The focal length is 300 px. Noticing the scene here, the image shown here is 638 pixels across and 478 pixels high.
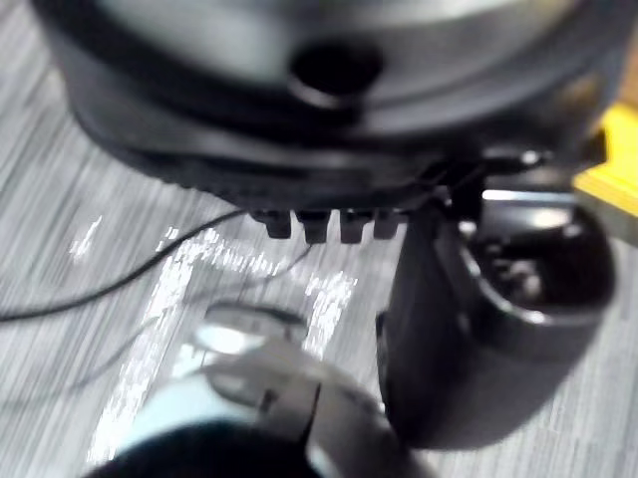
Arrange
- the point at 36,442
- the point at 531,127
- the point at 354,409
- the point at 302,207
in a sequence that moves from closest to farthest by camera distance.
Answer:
1. the point at 531,127
2. the point at 302,207
3. the point at 354,409
4. the point at 36,442

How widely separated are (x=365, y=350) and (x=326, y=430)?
1.717ft

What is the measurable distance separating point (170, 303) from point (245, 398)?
50.4 cm

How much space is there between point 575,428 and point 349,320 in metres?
0.577

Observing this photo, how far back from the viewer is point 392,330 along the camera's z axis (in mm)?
77

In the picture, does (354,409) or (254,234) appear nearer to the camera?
(354,409)

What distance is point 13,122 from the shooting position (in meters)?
0.557

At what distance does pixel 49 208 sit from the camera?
55.4 cm

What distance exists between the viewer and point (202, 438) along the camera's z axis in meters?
0.101

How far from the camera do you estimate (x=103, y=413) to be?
1.726 feet

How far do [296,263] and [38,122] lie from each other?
56.2cm

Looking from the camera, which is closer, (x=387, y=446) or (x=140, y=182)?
(x=387, y=446)

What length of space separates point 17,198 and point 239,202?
29.15 inches

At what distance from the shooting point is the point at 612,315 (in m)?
0.701

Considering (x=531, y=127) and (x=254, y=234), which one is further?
(x=254, y=234)

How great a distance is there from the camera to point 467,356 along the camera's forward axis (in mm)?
52

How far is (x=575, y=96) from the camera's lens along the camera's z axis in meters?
0.043

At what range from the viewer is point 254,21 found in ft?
0.135

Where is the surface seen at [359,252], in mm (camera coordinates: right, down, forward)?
(55, -4, 607)

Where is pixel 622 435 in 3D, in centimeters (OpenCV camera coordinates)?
(68.2, 42.7, 68.5)

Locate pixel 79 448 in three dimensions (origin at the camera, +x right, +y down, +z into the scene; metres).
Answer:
(-0.446, 0.342, 0.517)

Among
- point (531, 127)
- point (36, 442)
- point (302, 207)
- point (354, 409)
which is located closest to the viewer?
point (531, 127)

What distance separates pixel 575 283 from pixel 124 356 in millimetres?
662
